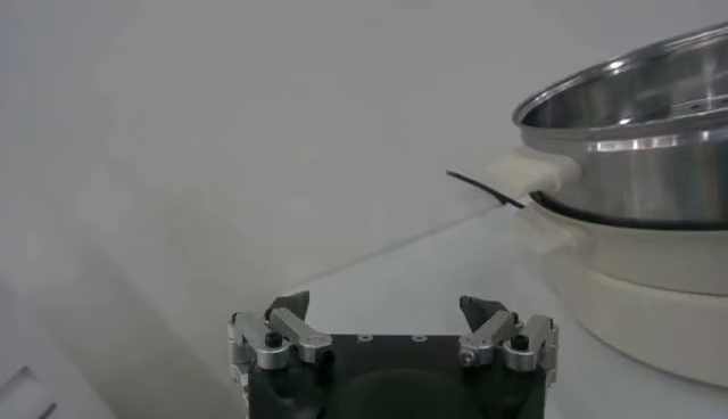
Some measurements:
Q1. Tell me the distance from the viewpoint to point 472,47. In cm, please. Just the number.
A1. 60.3

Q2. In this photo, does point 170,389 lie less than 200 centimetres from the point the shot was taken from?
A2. yes

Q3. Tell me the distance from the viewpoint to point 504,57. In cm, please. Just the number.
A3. 61.2

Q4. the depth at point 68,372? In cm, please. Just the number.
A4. 57.6

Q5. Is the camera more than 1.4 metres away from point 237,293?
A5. no

